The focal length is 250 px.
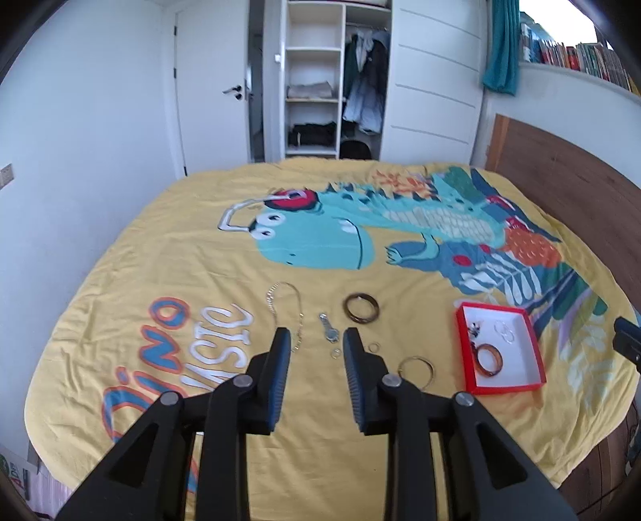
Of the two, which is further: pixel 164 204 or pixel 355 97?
pixel 355 97

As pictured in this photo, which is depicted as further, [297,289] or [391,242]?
[391,242]

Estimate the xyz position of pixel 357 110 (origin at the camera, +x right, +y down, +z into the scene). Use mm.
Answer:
(261, -1037, 1340)

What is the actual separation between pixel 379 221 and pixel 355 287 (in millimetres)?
311

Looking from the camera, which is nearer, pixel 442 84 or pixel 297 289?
pixel 297 289

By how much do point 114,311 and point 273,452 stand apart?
0.49 meters

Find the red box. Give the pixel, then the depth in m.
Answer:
[466, 341], 0.407 m

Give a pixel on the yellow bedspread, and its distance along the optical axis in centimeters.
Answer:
(168, 249), 63.1 centimeters

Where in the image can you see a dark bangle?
[361,307]

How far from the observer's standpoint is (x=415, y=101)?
1.23 meters

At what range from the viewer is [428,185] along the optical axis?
40.24 inches

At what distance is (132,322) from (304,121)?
1818 mm

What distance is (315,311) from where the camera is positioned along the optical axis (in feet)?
1.63

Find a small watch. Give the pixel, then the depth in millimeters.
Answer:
(329,333), 459 millimeters

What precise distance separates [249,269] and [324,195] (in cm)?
44.6

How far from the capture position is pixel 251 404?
71 millimetres

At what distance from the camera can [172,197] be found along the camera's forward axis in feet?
3.09

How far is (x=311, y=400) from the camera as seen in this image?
13.90 inches

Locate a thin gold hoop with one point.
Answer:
(417, 371)

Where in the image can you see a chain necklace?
(285, 311)

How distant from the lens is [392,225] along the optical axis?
0.74 m

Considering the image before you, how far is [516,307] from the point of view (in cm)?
48.9

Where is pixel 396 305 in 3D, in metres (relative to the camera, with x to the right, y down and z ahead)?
(0.171, 0.077, 0.508)
